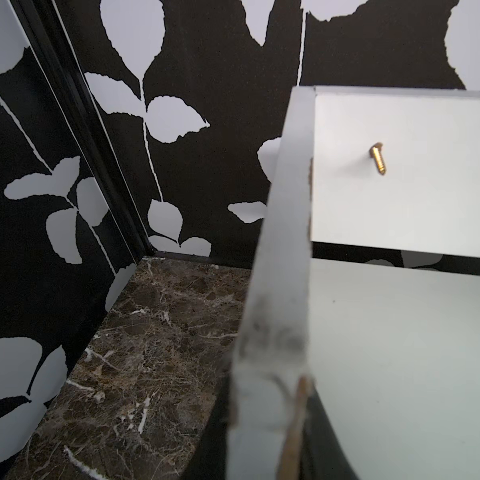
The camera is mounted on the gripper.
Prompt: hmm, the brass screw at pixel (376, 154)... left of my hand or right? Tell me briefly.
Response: Going by the photo, right.

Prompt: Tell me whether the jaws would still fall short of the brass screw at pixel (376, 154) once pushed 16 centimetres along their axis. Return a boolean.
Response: false

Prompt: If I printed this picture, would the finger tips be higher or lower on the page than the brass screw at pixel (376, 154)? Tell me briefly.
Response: The finger tips are lower in the picture.

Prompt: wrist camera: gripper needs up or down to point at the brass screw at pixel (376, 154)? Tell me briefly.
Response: I'd say up.

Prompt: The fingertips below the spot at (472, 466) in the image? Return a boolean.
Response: False.

